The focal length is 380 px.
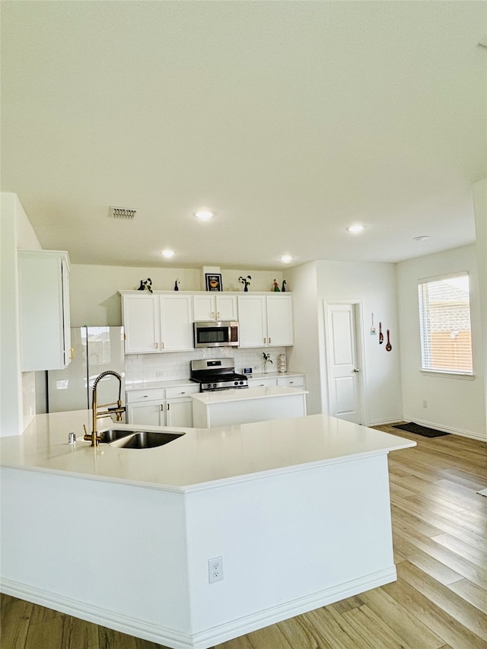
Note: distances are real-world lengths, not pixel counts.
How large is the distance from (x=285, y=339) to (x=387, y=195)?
345 centimetres

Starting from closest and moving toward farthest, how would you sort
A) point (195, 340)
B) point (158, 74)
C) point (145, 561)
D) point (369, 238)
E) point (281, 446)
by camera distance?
point (158, 74) < point (145, 561) < point (281, 446) < point (369, 238) < point (195, 340)

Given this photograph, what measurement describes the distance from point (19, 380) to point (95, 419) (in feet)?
2.29

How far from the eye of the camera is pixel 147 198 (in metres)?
2.85

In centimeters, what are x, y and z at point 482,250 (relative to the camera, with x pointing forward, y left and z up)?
(276, -175, 54)

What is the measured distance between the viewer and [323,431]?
256 centimetres

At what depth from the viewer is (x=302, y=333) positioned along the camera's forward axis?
5.95 meters

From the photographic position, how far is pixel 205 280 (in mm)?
5699

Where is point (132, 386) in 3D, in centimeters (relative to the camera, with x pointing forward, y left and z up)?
(517, 154, -85)

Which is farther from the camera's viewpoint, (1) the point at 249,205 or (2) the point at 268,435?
(1) the point at 249,205

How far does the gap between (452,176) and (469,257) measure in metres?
2.71

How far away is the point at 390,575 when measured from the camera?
2.24 meters

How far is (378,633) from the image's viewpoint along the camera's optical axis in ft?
6.05

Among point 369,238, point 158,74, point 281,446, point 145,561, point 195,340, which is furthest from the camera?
point 195,340

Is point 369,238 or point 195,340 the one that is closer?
point 369,238

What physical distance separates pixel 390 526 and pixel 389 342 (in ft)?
13.6

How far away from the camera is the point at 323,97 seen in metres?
1.71

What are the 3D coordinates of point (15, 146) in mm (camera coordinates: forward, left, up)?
(2010, 1221, 954)

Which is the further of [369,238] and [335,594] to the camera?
[369,238]

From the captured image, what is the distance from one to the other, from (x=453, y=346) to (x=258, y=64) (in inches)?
193

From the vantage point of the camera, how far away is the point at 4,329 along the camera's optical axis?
2.54 meters

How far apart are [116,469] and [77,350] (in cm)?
295

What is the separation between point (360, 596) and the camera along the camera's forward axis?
2117 millimetres
